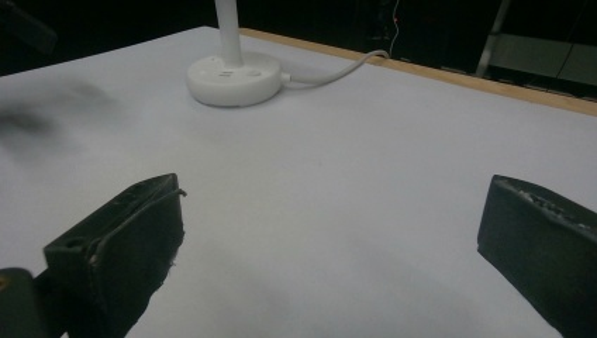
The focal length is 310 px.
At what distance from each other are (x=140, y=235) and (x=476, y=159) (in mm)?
283

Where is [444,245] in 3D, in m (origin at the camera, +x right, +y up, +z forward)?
(0.095, -0.050, 0.198)

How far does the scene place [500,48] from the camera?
4.992ft

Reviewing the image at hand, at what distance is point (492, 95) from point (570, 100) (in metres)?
0.087

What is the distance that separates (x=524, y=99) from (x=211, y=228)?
38.7 cm

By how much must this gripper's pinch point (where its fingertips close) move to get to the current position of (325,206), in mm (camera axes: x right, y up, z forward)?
(12, -21, 115)

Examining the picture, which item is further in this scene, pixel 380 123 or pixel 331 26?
pixel 331 26

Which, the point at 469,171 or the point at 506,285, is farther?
the point at 469,171

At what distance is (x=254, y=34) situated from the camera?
1.963 feet

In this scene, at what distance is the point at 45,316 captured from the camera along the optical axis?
5.1 centimetres

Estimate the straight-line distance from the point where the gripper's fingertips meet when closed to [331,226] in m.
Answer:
0.107

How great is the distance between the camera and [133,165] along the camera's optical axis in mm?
268

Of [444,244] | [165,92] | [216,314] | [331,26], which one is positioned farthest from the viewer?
[331,26]

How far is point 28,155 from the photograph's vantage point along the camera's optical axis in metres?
0.282

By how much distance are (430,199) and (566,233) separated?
0.173 meters

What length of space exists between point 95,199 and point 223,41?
0.721 ft

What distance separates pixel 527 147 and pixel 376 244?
0.199 metres

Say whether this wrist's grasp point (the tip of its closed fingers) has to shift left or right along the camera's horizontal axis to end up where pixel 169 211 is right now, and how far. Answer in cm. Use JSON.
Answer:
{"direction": "left", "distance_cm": 4.1}

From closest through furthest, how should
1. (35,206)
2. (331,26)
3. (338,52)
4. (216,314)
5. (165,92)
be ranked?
1. (216,314)
2. (35,206)
3. (165,92)
4. (338,52)
5. (331,26)

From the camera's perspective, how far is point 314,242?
0.660 feet

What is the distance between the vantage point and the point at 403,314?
163 mm

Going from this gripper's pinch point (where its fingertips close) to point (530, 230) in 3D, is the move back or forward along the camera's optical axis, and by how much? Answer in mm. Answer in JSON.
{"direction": "back", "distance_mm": 39}

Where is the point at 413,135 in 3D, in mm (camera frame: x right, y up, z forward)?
(114, 32, 303)

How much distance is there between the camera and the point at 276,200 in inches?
9.18

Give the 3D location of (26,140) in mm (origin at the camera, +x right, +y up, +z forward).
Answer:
(-270, 28, 302)

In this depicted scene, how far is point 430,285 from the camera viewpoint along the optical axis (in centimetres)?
17.7
